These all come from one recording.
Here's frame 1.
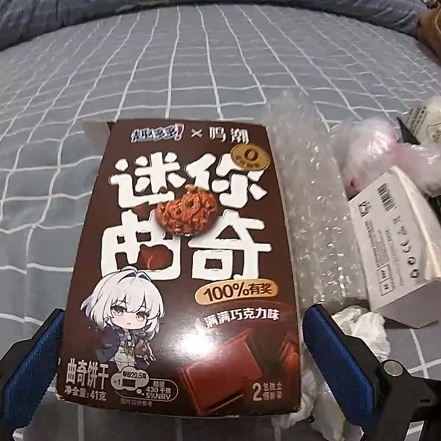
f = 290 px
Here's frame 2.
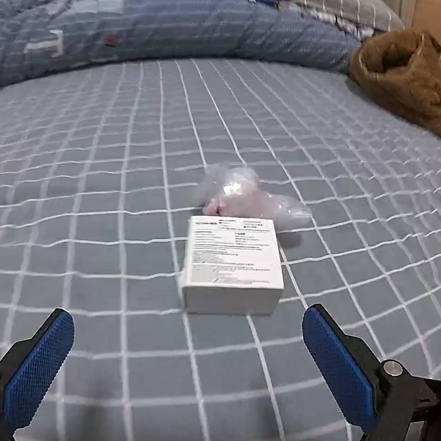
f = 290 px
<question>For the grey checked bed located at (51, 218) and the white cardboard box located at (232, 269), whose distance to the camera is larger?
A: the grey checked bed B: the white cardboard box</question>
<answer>A: the grey checked bed</answer>
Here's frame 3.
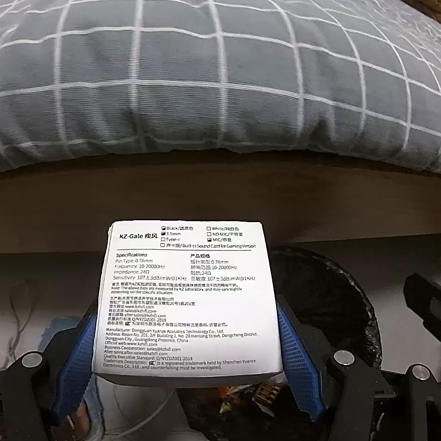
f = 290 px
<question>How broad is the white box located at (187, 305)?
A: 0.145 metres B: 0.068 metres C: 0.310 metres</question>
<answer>B: 0.068 metres</answer>
